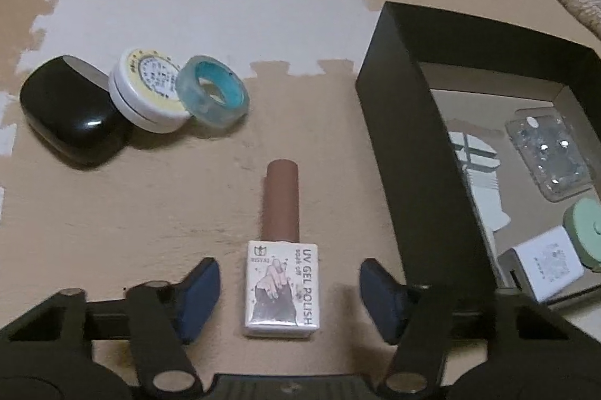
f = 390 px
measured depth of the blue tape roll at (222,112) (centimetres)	21
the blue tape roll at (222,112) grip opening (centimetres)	4
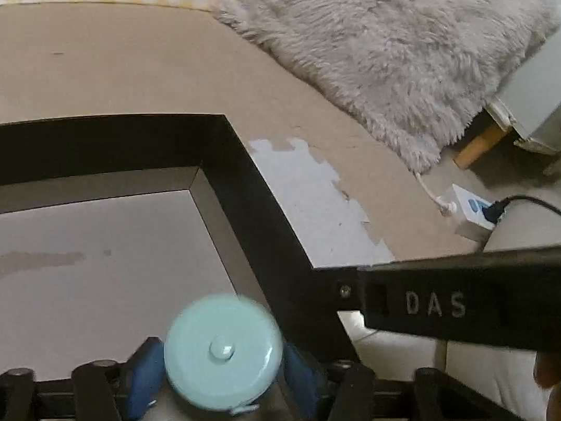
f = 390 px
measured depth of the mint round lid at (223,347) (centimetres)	14
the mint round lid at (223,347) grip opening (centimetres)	4
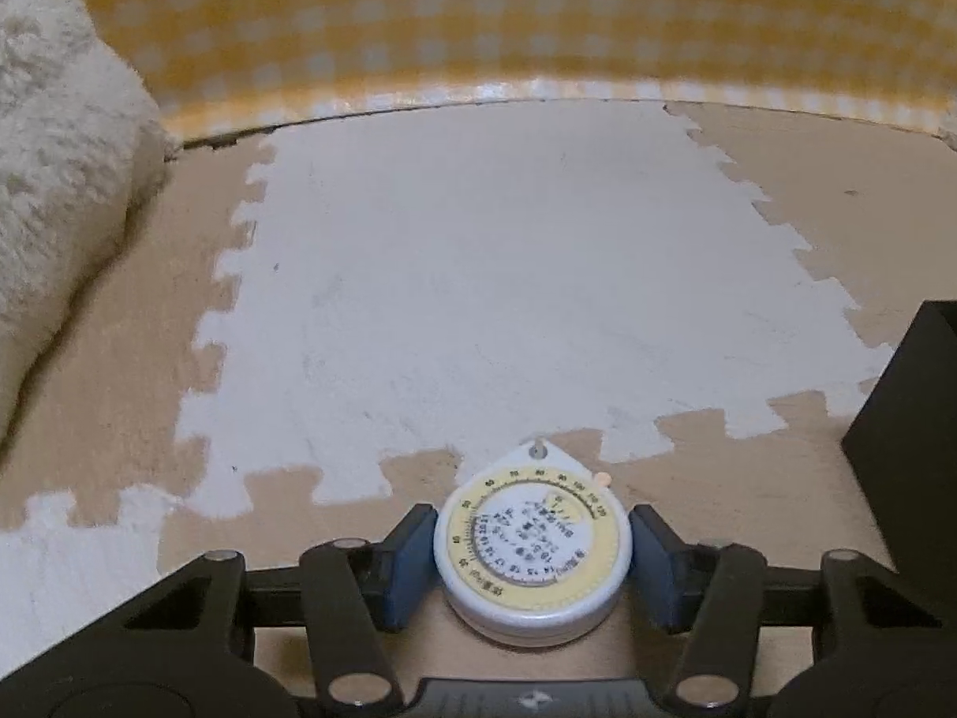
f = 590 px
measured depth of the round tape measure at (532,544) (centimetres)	14
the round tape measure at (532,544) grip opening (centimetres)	5
